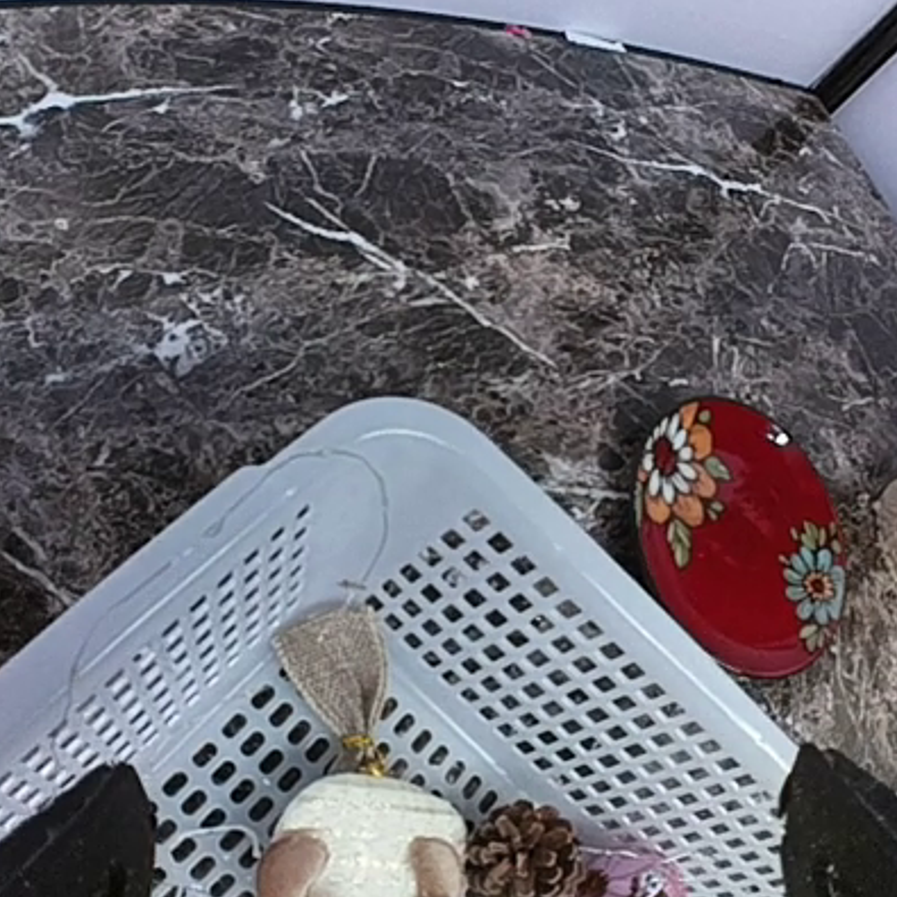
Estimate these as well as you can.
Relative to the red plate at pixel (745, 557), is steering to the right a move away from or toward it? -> toward
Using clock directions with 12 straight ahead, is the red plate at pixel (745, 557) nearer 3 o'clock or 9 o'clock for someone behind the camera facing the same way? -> 3 o'clock
